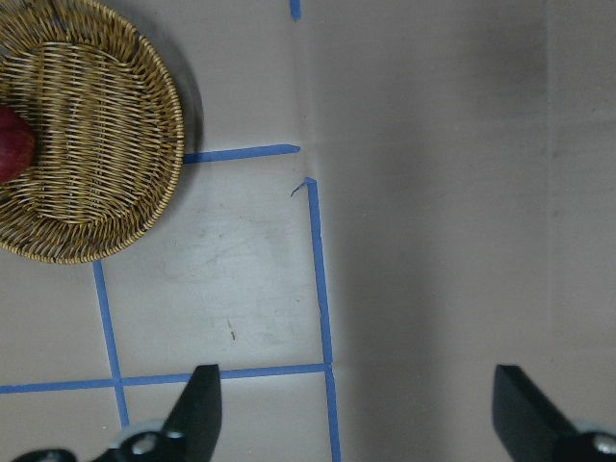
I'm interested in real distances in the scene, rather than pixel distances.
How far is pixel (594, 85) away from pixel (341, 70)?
Around 249 millimeters.
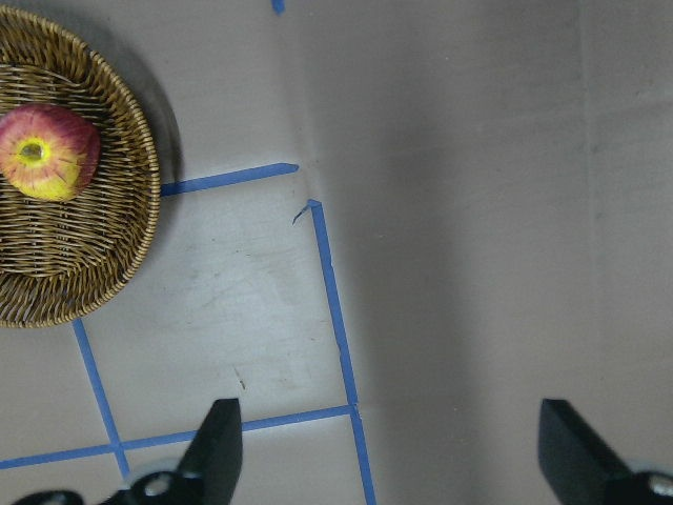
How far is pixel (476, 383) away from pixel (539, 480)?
Around 132 millimeters.
